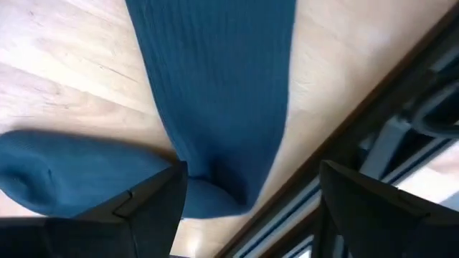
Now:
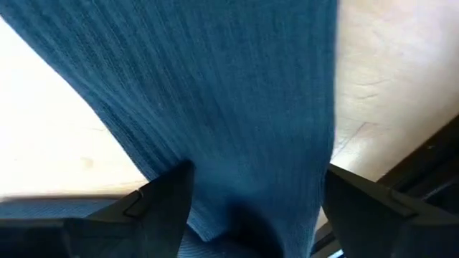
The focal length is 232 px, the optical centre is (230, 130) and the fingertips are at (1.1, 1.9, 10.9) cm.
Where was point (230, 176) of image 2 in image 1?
[215, 128]
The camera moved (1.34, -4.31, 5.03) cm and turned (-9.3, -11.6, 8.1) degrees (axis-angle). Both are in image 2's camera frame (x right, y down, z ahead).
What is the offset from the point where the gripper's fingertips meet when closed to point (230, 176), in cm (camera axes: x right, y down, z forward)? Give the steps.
Same point in image 1: (215, 128)
Lens distortion: small
Corrected for the turn = (215, 128) rotated by (9.3, 11.6, -8.1) degrees = (259, 89)
Parallax in y = 89 - 176 = -87 px
Pixels from centre = 89 - 130 = -41 px
Depth = (focal length * move down - pixels from centre * move ahead) / parallax = (232 * (-4.31) - (-41) * 5.03) / (-87) = (-999.92 - (-206.23)) / (-87) = -793.69 / (-87) = 9.1 cm
Right of the camera = (x - centre x) * depth / focal length = (230 - 230) * 9.1 / 232 = 0.0 cm
Down from the camera = (y - centre y) * depth / focal length = (176 - 130) * 9.1 / 232 = 1.8 cm
Offset = (right, down, depth) - fingertips = (0.0, 1.8, 9.1) - (1.1, 1.9, 10.9) = (-1.1, -0.1, -1.8) cm
Between the fingers? yes
